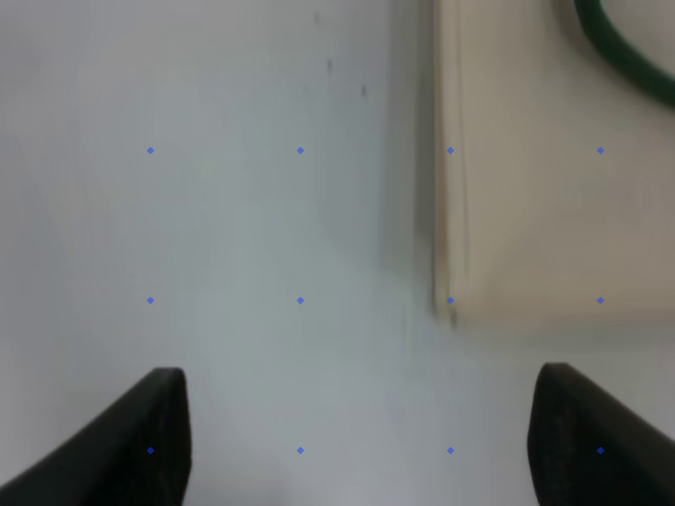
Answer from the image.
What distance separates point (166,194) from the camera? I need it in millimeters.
363 mm.
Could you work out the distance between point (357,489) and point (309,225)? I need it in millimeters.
151 mm.
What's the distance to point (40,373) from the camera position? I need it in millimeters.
360 mm.
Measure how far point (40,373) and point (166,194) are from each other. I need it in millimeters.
122 mm.
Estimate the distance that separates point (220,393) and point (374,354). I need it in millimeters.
89 mm.
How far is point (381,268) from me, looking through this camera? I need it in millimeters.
363 mm.
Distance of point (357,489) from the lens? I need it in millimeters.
361 mm.
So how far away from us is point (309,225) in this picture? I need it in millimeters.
363 mm.
